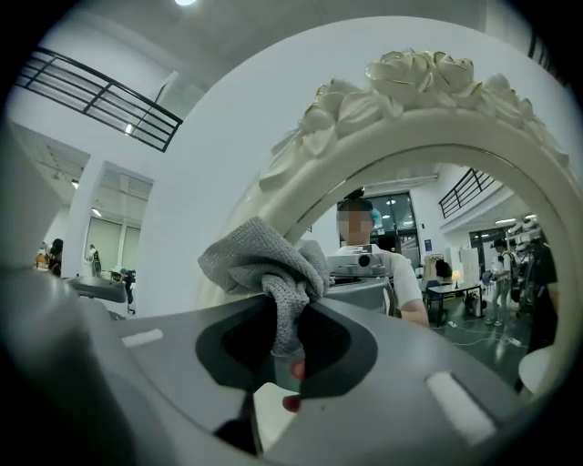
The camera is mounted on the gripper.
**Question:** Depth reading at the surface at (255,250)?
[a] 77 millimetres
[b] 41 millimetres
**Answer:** a

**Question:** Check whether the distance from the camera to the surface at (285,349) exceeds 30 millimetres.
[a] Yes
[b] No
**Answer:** a

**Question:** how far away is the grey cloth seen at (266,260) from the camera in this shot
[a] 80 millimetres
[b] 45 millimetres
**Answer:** a

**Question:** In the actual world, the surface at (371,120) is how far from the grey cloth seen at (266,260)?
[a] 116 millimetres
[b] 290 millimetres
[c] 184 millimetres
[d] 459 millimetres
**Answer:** a

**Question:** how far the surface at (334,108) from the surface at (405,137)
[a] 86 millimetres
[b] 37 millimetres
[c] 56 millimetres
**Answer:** c

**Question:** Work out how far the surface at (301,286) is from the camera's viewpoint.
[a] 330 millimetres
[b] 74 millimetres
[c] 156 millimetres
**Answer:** b

